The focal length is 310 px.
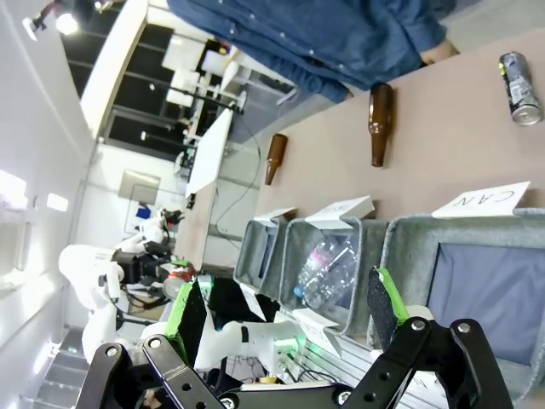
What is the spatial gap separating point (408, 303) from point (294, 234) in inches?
13.46

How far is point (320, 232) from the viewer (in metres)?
0.705

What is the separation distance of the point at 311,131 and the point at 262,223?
31.4 cm

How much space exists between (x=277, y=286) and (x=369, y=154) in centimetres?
39.1

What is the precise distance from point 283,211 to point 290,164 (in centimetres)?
16.3

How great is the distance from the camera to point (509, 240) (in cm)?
32.7

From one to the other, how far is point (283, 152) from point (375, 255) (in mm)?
582

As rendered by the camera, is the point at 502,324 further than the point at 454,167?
No

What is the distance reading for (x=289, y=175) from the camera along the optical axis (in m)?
0.945

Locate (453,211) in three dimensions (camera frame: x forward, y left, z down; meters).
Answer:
(0.357, -0.244, -0.002)

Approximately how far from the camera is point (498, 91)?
0.353 meters

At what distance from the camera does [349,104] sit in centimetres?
72.2

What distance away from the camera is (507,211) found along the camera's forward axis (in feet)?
0.862

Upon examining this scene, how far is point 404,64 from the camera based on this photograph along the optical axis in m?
0.562

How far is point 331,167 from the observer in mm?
750

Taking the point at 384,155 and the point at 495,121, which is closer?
the point at 495,121

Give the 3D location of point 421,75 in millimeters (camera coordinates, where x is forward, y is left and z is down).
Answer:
(515, -301, -270)

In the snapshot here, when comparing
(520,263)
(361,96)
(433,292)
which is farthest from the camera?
(361,96)

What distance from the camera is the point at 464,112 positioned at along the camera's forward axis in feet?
1.386

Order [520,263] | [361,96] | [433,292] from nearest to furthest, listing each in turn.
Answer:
[520,263]
[433,292]
[361,96]

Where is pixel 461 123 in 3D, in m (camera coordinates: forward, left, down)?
(0.429, -0.321, -0.149)

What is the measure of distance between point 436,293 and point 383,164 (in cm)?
27.8

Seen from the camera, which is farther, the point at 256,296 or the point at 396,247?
the point at 256,296
